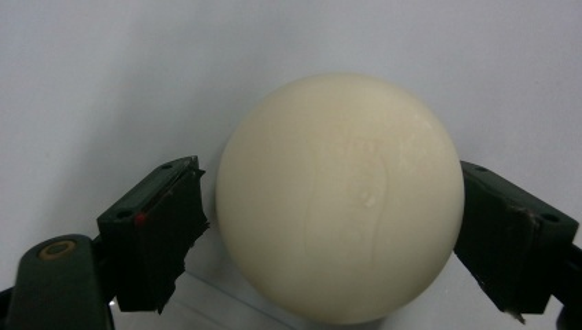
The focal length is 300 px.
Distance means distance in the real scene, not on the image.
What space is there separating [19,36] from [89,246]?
0.366 ft

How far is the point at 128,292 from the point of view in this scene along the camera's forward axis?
6.5 centimetres

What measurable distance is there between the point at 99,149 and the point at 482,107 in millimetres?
147

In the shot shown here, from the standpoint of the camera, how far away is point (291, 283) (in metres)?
0.07

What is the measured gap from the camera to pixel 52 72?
11.8 cm

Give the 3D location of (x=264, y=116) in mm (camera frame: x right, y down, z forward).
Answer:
(-7, -13, 79)

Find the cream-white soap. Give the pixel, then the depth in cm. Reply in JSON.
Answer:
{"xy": [339, 200], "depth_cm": 7.3}

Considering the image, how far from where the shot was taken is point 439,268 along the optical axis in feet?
0.25

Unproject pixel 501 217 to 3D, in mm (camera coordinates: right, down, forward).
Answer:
(49, 12, 69)

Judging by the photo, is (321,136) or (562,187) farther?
(562,187)

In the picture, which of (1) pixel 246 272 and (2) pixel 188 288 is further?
(2) pixel 188 288

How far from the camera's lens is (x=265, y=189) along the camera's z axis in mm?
76

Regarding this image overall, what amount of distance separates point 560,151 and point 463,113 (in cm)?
3.8

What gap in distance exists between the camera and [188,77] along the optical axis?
4.54 inches

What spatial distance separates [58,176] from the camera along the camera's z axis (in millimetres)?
115

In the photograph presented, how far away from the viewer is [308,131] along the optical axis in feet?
0.25

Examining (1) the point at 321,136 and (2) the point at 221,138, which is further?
(2) the point at 221,138

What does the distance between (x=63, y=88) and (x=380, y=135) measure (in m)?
0.12
